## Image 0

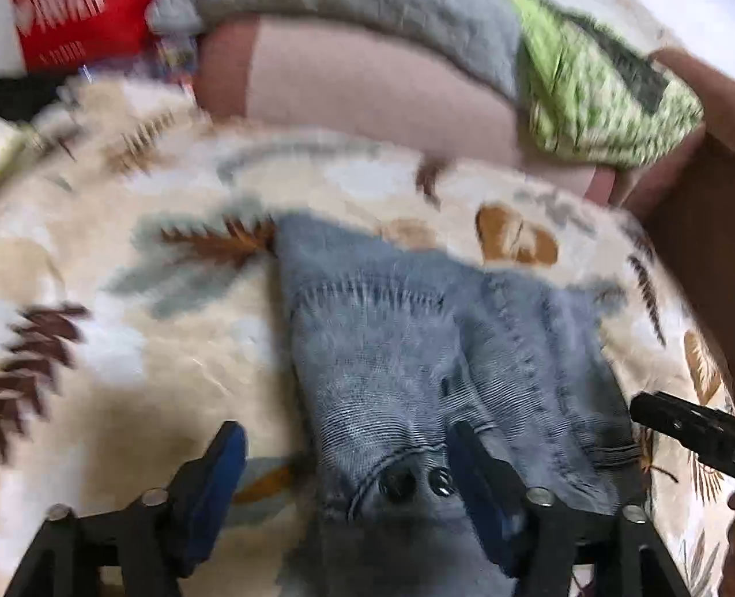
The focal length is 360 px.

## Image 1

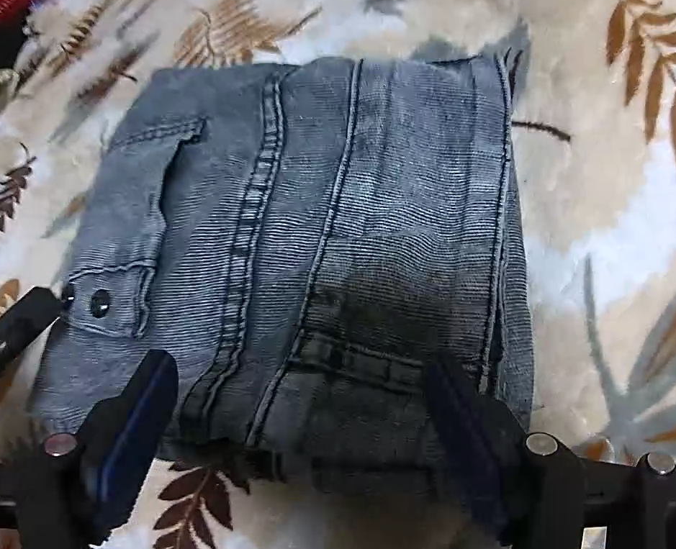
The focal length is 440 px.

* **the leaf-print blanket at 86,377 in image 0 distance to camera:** 14.7 centimeters
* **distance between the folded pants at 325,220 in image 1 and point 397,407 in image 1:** 7.5 centimeters
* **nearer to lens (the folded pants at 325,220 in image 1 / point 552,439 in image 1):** point 552,439 in image 1
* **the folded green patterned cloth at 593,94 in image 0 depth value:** 40.2 centimeters
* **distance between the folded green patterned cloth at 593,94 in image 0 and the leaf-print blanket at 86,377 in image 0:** 68.0 centimeters
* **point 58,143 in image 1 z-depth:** 38.3 centimeters
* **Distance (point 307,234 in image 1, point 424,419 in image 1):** 8.1 centimeters
